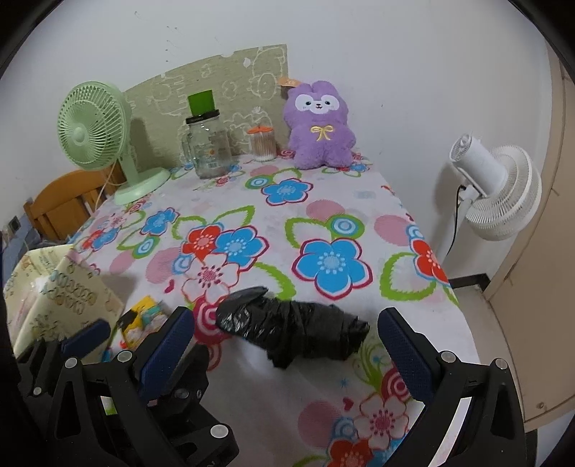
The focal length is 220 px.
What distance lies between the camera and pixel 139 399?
45 mm

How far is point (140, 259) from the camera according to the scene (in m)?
0.259

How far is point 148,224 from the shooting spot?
1.076 feet

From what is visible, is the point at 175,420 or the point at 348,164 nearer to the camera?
the point at 175,420

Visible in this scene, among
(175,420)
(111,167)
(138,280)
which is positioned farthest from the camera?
(111,167)

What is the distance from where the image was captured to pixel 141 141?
0.495 m

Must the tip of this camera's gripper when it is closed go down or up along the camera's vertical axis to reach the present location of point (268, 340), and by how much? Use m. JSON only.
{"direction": "down", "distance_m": 0.026}

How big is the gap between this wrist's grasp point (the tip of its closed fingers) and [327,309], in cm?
3.8

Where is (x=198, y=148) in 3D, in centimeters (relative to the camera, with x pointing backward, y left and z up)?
(-38.9, 17.5, 19.7)

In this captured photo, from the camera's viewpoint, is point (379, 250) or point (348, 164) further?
point (348, 164)

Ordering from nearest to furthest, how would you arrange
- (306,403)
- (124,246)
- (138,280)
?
1. (306,403)
2. (138,280)
3. (124,246)

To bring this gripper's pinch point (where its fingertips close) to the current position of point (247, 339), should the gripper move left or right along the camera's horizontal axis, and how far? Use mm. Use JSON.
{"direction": "left", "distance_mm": 27}

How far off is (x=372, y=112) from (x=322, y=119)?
0.190 meters

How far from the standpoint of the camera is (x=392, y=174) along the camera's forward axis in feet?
1.835

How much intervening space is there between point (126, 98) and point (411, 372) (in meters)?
0.766

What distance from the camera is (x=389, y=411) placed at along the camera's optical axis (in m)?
0.110

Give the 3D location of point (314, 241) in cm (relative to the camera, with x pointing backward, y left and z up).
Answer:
(-25.1, -3.3, 0.5)

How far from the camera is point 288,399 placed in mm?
129

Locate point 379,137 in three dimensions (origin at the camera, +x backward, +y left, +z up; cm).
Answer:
(-49.2, -24.5, 28.6)

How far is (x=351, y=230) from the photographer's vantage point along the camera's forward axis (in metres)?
0.261

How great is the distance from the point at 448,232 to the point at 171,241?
2.276 feet

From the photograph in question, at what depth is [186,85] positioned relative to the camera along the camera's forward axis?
40.7 centimetres

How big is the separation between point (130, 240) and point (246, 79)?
0.433 m

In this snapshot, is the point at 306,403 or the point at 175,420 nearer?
the point at 175,420

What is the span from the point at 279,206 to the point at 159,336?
0.259 meters

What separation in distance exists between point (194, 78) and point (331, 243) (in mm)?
520

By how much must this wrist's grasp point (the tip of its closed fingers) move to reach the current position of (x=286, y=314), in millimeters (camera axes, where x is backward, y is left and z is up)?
(-17, 1, -10)
